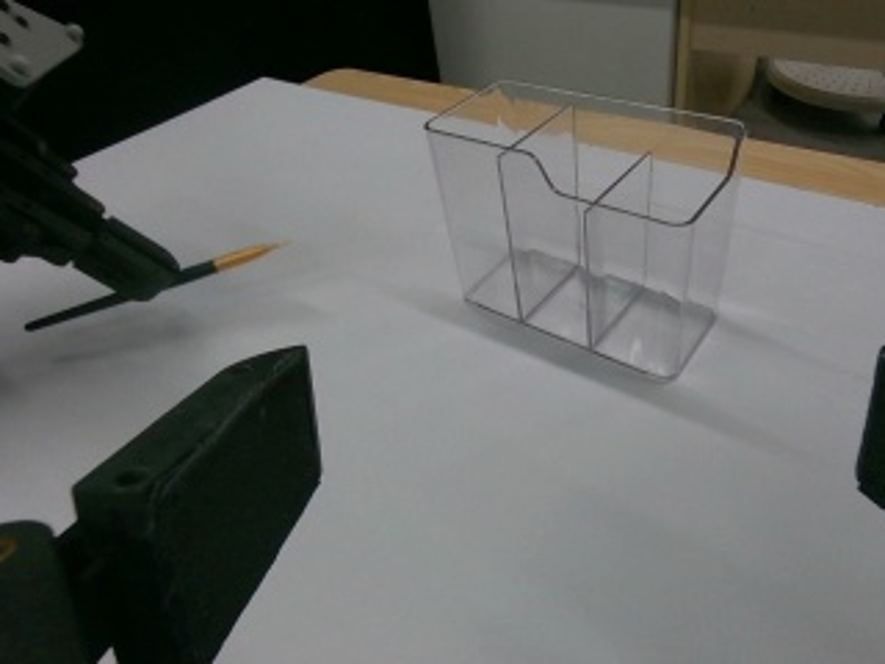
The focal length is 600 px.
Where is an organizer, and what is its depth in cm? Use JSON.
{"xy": [587, 181], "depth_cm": 29.6}
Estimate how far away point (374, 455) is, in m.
0.260
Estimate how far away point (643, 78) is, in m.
1.467
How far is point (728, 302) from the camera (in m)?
0.311
